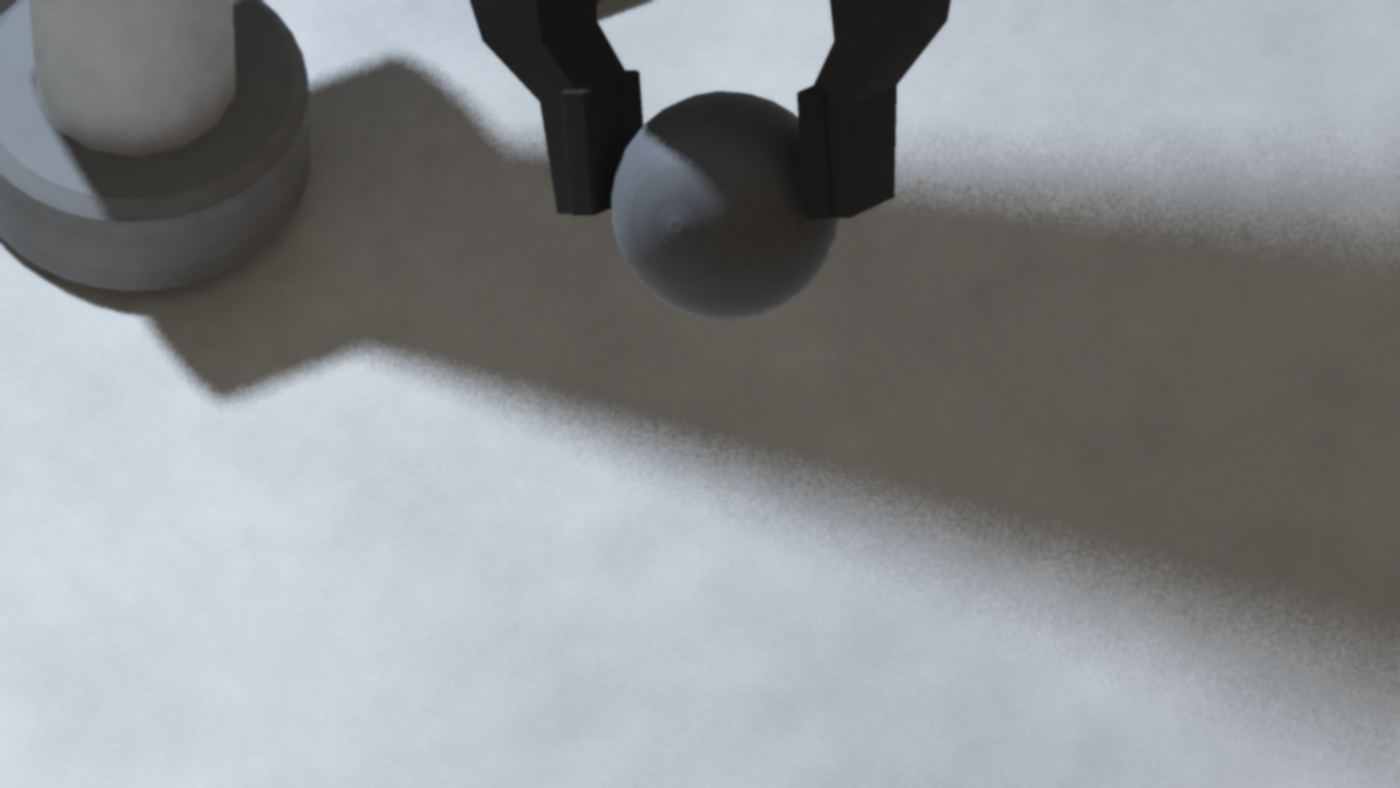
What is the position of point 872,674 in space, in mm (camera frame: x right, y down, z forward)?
(41, 67, 1456)

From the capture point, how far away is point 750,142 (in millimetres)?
1125

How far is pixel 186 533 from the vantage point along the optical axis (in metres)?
1.48

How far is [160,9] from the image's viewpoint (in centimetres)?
146.1

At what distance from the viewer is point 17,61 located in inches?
59.79

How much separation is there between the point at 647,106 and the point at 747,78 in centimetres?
2.8

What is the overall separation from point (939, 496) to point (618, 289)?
10.1 centimetres

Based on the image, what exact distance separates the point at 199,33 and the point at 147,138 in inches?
1.37

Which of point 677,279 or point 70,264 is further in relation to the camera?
point 70,264

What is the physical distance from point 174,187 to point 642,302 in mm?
121

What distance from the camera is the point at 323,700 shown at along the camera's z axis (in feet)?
4.75

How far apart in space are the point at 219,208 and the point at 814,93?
40.7 cm

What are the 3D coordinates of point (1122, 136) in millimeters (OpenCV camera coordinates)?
(108, -66, 1560)

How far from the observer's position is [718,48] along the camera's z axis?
1.57m

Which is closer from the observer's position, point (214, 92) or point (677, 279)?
point (677, 279)

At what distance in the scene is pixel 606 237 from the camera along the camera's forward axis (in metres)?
1.53

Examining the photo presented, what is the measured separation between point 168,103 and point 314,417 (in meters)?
0.09

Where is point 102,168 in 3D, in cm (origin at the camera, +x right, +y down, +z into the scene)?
(-14.6, -5.5, 149.8)

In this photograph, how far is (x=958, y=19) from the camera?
158.3 cm

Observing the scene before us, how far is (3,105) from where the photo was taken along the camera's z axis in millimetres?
1510

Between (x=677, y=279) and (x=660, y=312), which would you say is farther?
(x=660, y=312)
